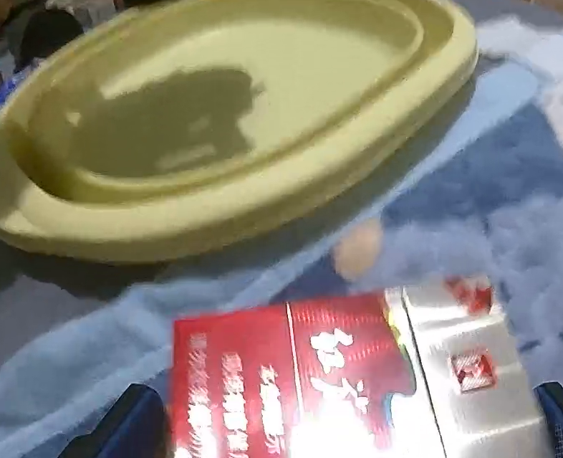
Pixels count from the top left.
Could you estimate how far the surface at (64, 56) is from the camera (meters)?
0.297 metres

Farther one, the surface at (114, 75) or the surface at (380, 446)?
the surface at (114, 75)

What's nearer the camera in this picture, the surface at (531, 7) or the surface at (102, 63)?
the surface at (102, 63)

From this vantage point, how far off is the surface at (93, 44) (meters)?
0.309 metres

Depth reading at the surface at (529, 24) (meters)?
0.340 metres

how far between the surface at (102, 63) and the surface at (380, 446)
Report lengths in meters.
0.327 metres

